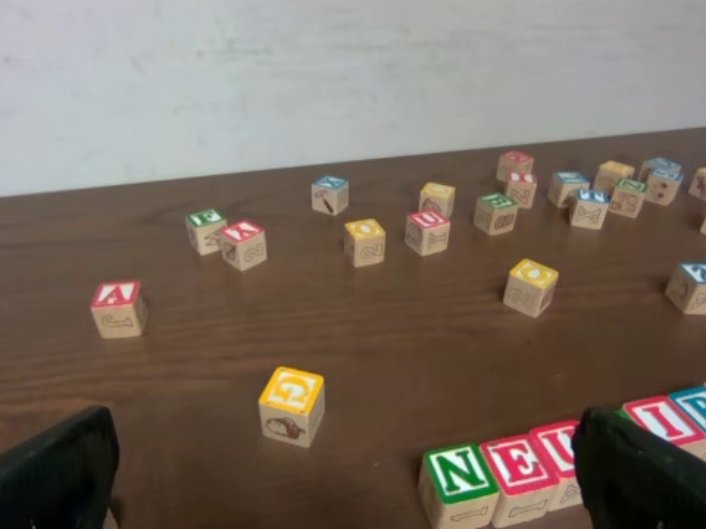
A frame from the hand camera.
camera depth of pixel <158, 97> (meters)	0.54
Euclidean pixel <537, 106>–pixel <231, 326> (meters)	0.55
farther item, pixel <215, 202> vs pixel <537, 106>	pixel <537, 106>
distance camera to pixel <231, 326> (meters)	0.37
